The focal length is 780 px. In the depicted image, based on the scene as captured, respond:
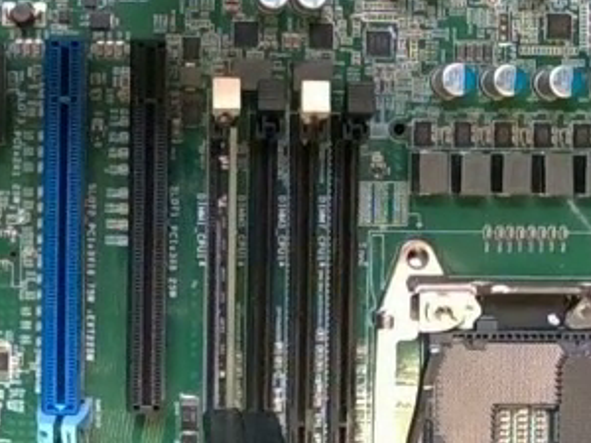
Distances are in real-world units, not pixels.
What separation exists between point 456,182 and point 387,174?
0.017 meters

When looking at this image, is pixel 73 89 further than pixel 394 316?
No

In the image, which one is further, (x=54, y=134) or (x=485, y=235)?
(x=485, y=235)

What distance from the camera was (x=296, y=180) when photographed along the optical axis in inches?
7.71

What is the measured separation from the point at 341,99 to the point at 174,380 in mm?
82

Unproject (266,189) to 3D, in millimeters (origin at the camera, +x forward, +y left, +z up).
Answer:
(195, 7, 8)

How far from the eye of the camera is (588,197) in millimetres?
209

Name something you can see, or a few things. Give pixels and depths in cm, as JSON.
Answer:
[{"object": "CPU socket", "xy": [521, 404], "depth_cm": 21.0}]

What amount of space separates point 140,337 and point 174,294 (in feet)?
0.045

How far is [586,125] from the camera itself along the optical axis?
0.679 feet

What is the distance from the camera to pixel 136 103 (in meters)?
0.183

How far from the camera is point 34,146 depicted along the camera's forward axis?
0.611ft

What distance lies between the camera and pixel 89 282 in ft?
0.627

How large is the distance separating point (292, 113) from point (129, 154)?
0.138 feet

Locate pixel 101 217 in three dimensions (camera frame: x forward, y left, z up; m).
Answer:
(0.190, 0.048, 0.001)

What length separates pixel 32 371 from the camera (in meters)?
0.191

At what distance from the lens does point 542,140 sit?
8.08 inches
